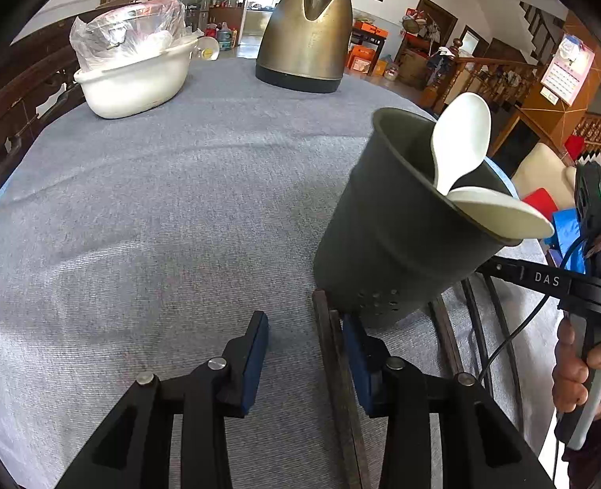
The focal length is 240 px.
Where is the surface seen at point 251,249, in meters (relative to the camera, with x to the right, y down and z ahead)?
(-0.032, 0.003, 0.157)

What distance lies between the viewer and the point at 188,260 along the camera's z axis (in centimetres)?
14.2

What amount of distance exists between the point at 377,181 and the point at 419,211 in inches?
0.75

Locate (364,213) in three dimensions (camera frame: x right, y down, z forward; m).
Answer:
(0.025, -0.012, 0.093)

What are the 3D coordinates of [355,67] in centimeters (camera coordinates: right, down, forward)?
(82.5, -270.5, 290.2)

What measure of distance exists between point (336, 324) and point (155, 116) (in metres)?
0.306

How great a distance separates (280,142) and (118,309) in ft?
0.684

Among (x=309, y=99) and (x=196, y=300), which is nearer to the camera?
(x=196, y=300)

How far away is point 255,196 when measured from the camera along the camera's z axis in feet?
0.604

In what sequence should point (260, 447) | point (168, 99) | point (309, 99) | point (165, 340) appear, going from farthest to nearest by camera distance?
point (309, 99), point (168, 99), point (165, 340), point (260, 447)

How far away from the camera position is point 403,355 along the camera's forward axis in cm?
13.2

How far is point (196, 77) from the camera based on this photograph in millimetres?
328

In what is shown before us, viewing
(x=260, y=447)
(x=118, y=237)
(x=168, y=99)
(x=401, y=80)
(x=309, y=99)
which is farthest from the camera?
(x=401, y=80)

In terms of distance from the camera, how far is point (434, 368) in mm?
129

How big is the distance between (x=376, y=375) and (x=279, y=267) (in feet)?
0.311

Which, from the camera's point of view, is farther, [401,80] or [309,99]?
[401,80]

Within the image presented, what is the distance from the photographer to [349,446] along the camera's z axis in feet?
0.310

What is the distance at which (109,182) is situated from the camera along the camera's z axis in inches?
6.38

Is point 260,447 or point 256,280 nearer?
point 260,447

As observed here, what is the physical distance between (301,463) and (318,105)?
392 millimetres

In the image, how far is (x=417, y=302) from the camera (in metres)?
0.104

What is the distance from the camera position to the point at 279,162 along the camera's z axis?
21.5cm

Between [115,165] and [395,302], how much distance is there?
25.6 cm
